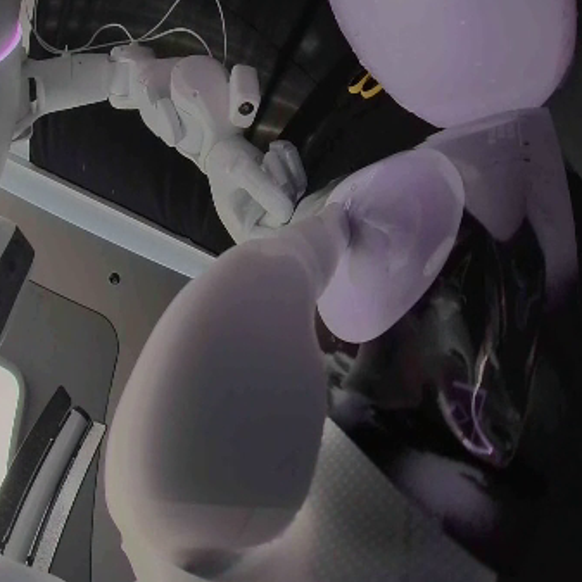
Pick the nearer of the point at (106, 365) and the point at (152, 178). Reply in plain English. The nearer one is the point at (106, 365).
What's the distance from my viewpoint to the point at (97, 372)? (in cm) Reply in plain English. Somewhere near 102.0 centimeters.
How far is the point at (78, 370) from where the picture was taken? (in cm) Reply in plain English. 94.7 centimeters, roughly.
How much distance separates the camera from the point at (268, 125)? (in cm) Reply in plain English. Estimated at 112.2 centimeters.
Say which is more distant from the camera: the point at (85, 325) or the point at (90, 187). Reply in plain English. I think the point at (90, 187).
I'd like to know the distance between the point at (85, 325) and the point at (106, 365). (in cm) Reply in plain English. Roughly 22.8 centimeters in a straight line.
Estimate the distance that separates the point at (90, 187) and the point at (97, 372). (in cm) Reply in plain English. Best guess: 101.2 centimeters.
